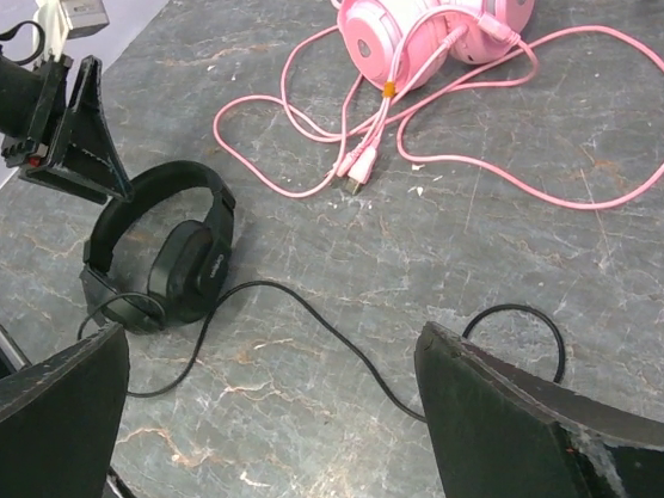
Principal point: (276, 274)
Determine the 3D coordinates of the earcup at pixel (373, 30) in the camera frame, defined as x right, y down, z forward, and express them in centimeters.
(7.8, -19.8, 41.9)

